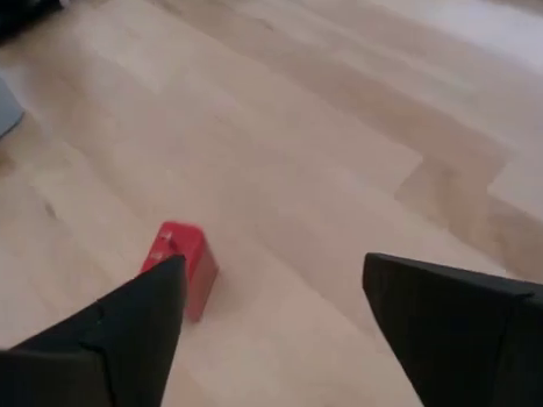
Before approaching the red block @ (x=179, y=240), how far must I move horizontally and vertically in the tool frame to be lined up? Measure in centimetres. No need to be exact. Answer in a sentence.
Aligning the claw with the red block @ (x=179, y=240) in the gripper's frame takes 5 centimetres left and 4 centimetres down.

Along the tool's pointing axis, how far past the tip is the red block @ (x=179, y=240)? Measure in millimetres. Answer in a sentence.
Projected onto the approach axis, the distance from the fingertips to the red block @ (x=179, y=240) comes to 107 millimetres.

